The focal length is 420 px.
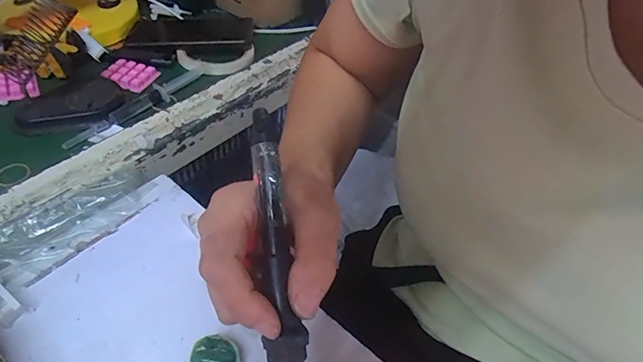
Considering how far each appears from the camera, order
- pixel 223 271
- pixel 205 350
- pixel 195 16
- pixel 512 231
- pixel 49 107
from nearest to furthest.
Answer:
pixel 223 271 → pixel 512 231 → pixel 205 350 → pixel 49 107 → pixel 195 16

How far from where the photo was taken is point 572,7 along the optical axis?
0.646 feet

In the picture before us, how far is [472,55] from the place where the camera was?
24.3 centimetres

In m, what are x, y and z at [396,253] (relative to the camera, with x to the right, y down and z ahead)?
(0.073, 0.073, 0.425)

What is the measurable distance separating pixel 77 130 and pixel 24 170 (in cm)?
6.5

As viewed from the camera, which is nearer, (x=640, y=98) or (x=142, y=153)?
(x=640, y=98)

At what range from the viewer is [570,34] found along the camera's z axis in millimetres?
199

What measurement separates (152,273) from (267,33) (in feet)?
1.330

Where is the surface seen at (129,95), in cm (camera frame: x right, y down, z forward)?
(-21.9, -9.7, 45.8)

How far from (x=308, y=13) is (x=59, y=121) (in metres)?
0.406

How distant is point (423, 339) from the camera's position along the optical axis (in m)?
0.441

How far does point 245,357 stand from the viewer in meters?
0.280

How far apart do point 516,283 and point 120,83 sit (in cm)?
45.5

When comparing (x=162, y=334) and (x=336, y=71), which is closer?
(x=162, y=334)

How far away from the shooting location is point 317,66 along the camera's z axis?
40.3 centimetres

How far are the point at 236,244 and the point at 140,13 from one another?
0.535m

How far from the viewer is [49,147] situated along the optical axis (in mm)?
391

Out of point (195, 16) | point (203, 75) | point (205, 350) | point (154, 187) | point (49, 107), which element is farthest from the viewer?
point (195, 16)

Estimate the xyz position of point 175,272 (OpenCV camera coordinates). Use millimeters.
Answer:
(-119, 75, 325)

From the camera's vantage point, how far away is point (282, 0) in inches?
23.97

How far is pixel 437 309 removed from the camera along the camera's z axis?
1.180ft

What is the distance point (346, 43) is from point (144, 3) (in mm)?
381

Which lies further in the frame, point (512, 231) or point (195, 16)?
point (195, 16)
